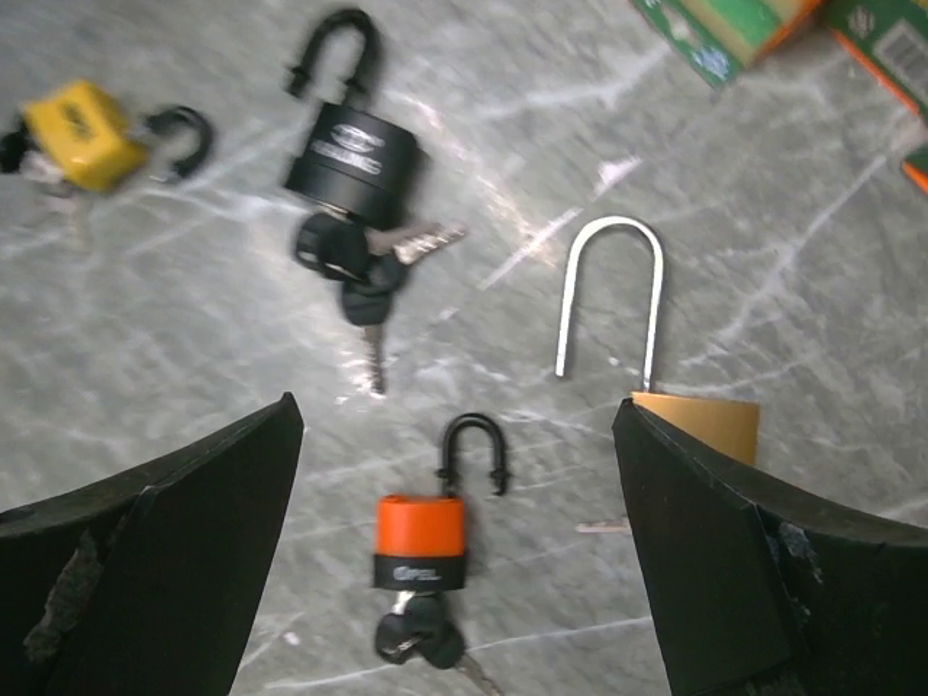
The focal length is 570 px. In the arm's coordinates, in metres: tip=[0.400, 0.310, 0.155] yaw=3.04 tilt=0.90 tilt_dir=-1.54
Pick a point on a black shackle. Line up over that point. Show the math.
Black shackle: at (466, 421)
Spot straight below the gripper: (514, 386)
Error right in the image ≈ -0.023 m
Error up in the image ≈ -0.016 m
Image right, in the arm's axes = (cos(yaw), sin(yaw)) = (cos(3.04), sin(3.04)) = (-0.995, 0.101)
Image up, in the arm's axes = (-sin(yaw), cos(yaw)) = (-0.101, -0.995)
Move = error right × image right + error up × image up = -0.023 × (-0.995, 0.101) + (-0.016) × (-0.101, -0.995) = (0.025, 0.014) m
Target = tip + move = (0.400, 0.310) + (0.025, 0.014) = (0.425, 0.324) m
Distance to move = √(0.025² + 0.014²) = 0.029 m
Lined up already (within 0.02 m)? 0.029 ≥ 0.02, so no
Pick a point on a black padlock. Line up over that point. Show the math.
Black padlock: at (358, 163)
Spot straight below the gripper: (514, 386)
Error right in the image ≈ -0.069 m
Error up in the image ≈ 0.107 m
Image right, in the arm's axes = (cos(yaw), sin(yaw)) = (cos(3.04), sin(3.04)) = (-0.995, 0.101)
Image up, in the arm's axes = (-sin(yaw), cos(yaw)) = (-0.101, -0.995)
Move = error right × image right + error up × image up = -0.069 × (-0.995, 0.101) + 0.107 × (-0.101, -0.995) = (0.058, -0.113) m
Target = tip + move = (0.400, 0.310) + (0.058, -0.113) = (0.458, 0.197) m
Distance to move = √(0.058² + (-0.113)²) = 0.127 m
Lined up already (within 0.02 m)? 0.127 ≥ 0.02, so no
